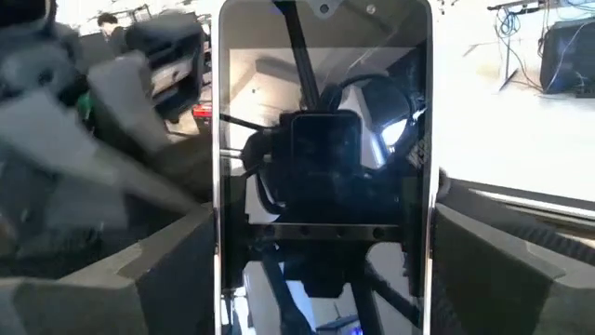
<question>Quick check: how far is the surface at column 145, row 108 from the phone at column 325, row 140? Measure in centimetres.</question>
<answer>From the surface at column 145, row 108 to the phone at column 325, row 140 it is 8.4 cm.</answer>
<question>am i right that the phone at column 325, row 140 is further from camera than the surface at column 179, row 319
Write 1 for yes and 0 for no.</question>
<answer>1</answer>
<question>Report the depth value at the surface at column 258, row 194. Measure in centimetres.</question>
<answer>The depth of the surface at column 258, row 194 is 11.2 cm.</answer>
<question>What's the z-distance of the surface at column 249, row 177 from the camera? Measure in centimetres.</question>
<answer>The surface at column 249, row 177 has a depth from the camera of 11.2 cm.</answer>
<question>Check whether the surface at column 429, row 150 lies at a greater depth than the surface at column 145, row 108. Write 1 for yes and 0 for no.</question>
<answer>0</answer>
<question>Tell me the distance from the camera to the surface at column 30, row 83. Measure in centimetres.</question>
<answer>Seen from the camera, the surface at column 30, row 83 lies at a depth of 11.3 cm.</answer>
